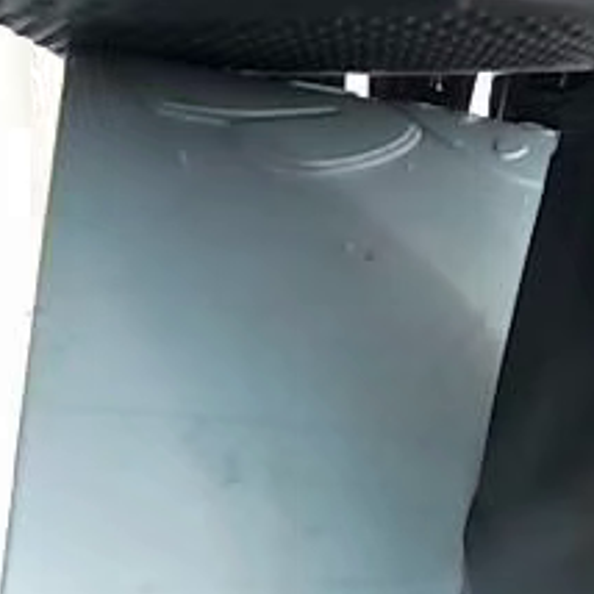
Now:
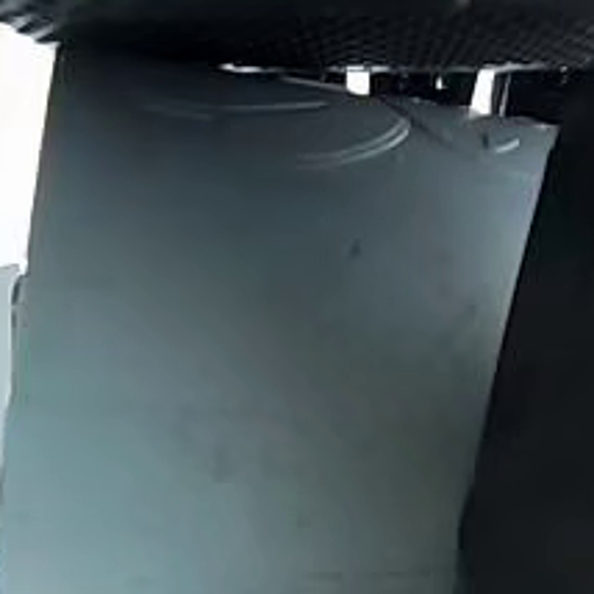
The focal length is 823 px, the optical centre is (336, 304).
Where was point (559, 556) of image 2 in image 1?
on the gripper
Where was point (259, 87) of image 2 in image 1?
moved
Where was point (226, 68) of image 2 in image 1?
moved
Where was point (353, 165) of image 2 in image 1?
moved
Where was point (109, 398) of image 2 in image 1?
moved
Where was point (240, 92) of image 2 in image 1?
moved
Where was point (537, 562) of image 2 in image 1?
on the gripper
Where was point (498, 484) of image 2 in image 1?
on the gripper
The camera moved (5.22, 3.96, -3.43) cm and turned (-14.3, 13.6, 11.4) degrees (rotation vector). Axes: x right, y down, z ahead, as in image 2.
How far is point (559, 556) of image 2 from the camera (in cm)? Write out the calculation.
In image 1: it moves with the camera, so can't triangulate
Depth ~ 6.0 cm
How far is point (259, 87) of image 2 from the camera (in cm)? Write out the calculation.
In image 1: it moved, so can't triangulate
Depth ~ 8.4 cm
